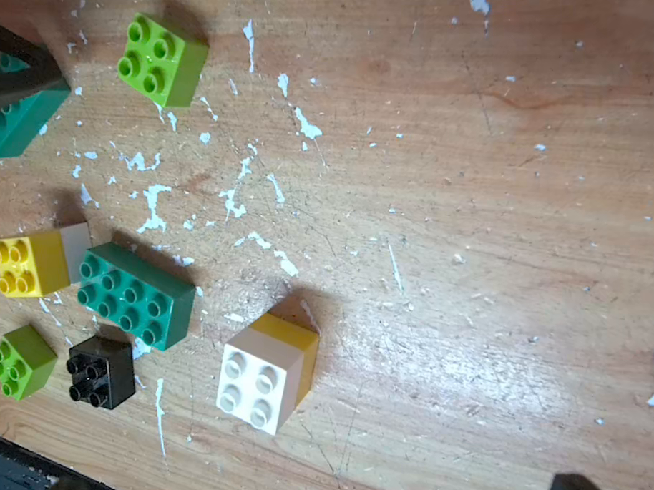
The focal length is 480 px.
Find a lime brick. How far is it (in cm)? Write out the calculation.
Position in the image: (163, 59)
Opposite edges: (144, 94), (175, 33)
Span in the image = sqrt((175 - 144)^2 + (94 - 33)^2) = 68 px
Actual span ≈ 3.1 cm
Distance = focal length * actual span / span in the image = 480 * 3.1 / 68 = 21.9 cm
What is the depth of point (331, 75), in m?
0.215
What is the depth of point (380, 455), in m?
0.239
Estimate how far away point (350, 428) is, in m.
0.243
